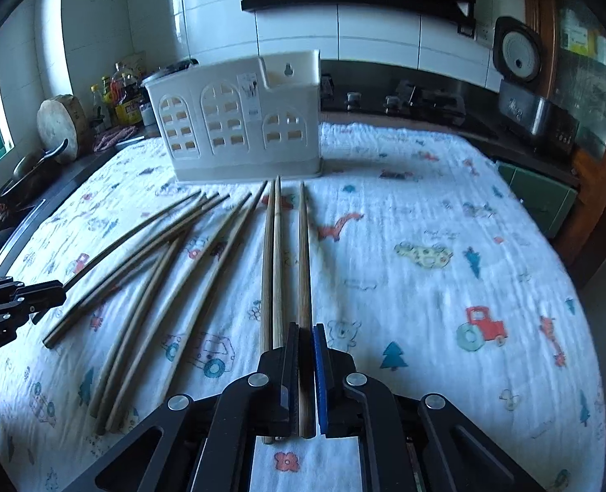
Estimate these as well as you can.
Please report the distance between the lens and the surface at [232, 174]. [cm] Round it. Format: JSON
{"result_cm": 29}

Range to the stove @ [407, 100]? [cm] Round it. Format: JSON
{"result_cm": 68}

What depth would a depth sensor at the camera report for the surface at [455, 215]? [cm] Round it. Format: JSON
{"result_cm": 23}

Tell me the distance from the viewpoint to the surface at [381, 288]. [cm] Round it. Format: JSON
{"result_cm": 17}

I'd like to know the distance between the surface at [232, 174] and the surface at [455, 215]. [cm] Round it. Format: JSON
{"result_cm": 25}

